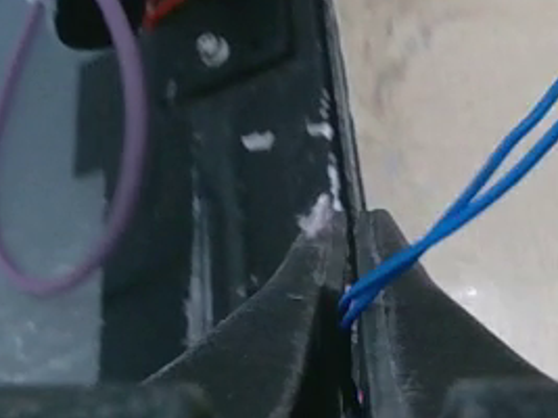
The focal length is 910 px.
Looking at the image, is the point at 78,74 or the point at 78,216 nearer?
the point at 78,216

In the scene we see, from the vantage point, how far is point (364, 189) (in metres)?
0.343

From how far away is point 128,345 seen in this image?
14.27 inches

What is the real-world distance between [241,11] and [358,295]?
311 mm

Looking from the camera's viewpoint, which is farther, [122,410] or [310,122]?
[310,122]

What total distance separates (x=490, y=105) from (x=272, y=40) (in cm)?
10.2

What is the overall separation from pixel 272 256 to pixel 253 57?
0.295 ft

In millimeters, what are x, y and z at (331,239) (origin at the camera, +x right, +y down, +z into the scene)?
(7, 4, 127)

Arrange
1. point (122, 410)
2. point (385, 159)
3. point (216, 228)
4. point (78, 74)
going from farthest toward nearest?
point (78, 74), point (216, 228), point (385, 159), point (122, 410)

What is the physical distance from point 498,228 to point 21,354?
20.6cm

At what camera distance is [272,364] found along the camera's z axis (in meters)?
0.085

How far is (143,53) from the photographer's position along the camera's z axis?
423 mm

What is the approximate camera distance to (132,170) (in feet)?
1.287

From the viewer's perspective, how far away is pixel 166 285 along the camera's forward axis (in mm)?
364

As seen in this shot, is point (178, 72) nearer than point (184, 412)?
No

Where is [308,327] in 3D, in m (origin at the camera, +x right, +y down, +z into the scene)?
(0.003, 0.012, 0.095)

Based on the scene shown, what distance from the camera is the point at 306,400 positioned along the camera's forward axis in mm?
76

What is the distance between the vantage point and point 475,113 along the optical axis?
32.9 centimetres

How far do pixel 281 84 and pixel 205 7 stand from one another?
0.061 metres

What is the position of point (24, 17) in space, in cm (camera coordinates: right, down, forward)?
(-13.5, -10.3, 49.2)

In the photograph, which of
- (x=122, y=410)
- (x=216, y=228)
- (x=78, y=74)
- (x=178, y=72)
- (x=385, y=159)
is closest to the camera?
(x=122, y=410)

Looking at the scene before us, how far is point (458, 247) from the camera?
1.023 feet
